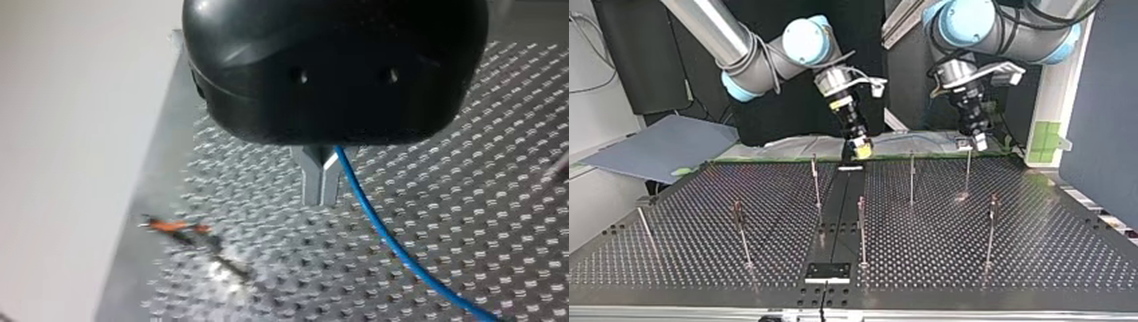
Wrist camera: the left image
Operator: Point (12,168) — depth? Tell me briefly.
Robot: The depth is 48 centimetres.
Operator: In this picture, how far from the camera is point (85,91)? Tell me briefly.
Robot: Maybe 51 centimetres.
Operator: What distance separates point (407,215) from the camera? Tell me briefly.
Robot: Around 38 centimetres.
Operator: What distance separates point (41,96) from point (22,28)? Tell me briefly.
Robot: I get 14 centimetres.
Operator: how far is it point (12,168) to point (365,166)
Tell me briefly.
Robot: The distance is about 41 centimetres.
